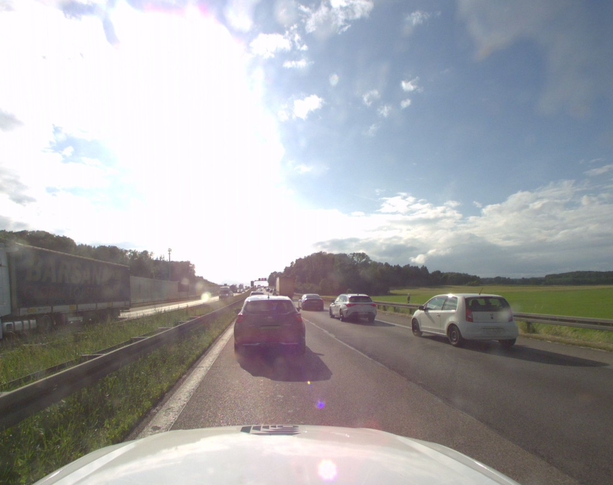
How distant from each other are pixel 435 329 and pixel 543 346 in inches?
106

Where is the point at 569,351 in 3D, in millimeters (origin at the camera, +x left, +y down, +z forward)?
(-6415, 2708, 9310)

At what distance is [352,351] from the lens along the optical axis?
8.87 m

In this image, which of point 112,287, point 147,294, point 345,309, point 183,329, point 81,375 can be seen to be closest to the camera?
point 81,375

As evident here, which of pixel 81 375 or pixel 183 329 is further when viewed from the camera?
pixel 183 329

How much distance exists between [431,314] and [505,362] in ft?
12.3

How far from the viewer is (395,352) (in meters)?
8.87

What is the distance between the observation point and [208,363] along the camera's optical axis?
7252mm

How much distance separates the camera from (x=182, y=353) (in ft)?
25.0

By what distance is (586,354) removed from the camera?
352 inches

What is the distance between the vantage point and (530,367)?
7340 mm

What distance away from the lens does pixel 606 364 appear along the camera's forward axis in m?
7.72

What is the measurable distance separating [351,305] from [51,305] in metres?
14.9

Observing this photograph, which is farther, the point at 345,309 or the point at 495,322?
the point at 345,309

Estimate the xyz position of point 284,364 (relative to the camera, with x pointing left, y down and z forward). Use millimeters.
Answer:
(504, 2630, 7457)

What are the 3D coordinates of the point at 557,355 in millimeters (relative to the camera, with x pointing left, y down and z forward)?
(-5800, 2639, 8767)

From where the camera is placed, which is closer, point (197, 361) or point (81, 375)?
point (81, 375)

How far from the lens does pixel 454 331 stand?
398 inches

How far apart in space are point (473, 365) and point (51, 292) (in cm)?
1806

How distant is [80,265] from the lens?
19.0 m

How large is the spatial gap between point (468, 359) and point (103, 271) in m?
22.1

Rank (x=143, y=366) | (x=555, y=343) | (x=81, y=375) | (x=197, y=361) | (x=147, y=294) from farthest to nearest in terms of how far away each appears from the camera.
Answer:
(x=147, y=294) → (x=555, y=343) → (x=197, y=361) → (x=143, y=366) → (x=81, y=375)

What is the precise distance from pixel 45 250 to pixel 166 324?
11.1 metres
